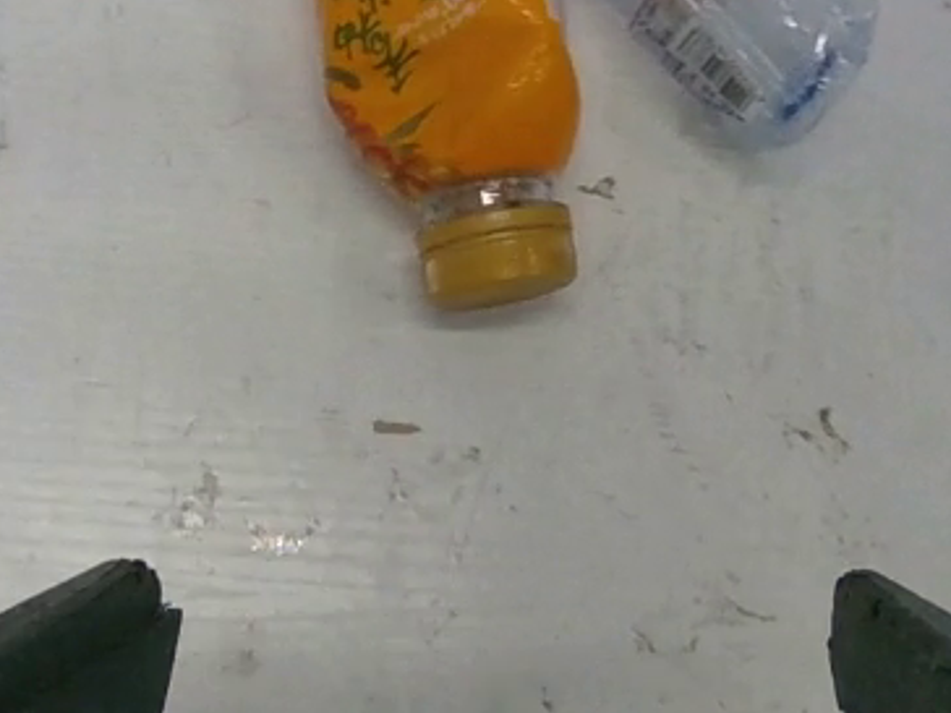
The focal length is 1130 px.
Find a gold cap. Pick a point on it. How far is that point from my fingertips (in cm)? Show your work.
Where the fingertips would meet: at (492, 589), depth ≈ 14.9 cm
Gold cap: at (502, 249), depth ≈ 27.8 cm
Ahead = object depth - fingertip depth = 27.8 - 14.9 = 12.9 cm
Right of the fingertips ≈ -0.2 cm
Down from the fingertips ≈ -6.9 cm
Straight-line distance = sqrt(ahead^2 + right^2 + down^2) = sqrt(12.9^2 + (-0.2)^2 + (-6.9)^2) = 14.6 cm
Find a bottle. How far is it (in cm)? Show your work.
Position in the image: (450, 79)
Edges: (322, 78), (565, 41)
Span in the image = sqrt((565 - 322)^2 + (78 - 41)^2) = 246 px
Actual span ≈ 6.2 cm
Depth = focal length * actual span / span in the image = 1130 * 6.2 / 246 = 28.5 cm
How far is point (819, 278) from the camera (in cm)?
33.8
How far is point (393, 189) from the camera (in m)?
0.310
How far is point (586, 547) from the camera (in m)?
0.309
